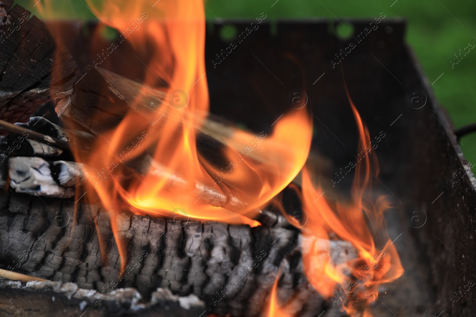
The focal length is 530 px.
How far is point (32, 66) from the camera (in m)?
0.479
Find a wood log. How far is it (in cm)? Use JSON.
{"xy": [45, 176], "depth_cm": 46.8}
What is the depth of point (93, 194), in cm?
49.7
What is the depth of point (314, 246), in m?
0.546
